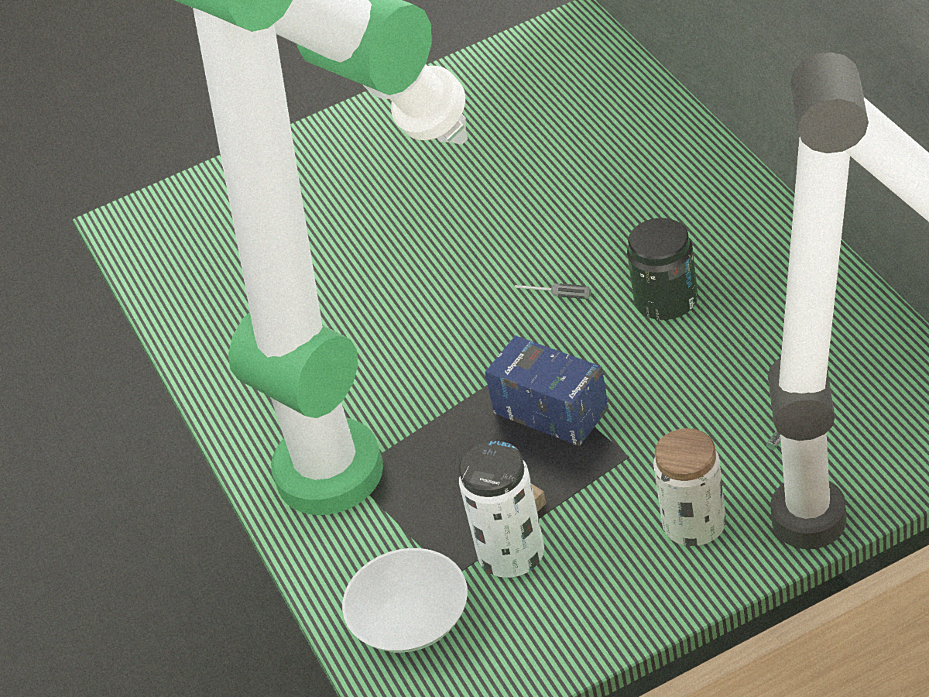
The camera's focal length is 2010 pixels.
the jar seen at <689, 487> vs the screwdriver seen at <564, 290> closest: The jar
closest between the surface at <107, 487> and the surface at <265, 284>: The surface at <265, 284>
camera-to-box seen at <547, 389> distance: 2.26 meters
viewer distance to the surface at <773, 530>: 2.16 meters
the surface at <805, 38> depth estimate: 2.31 meters
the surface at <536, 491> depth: 2.22 meters
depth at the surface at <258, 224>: 2.02 meters
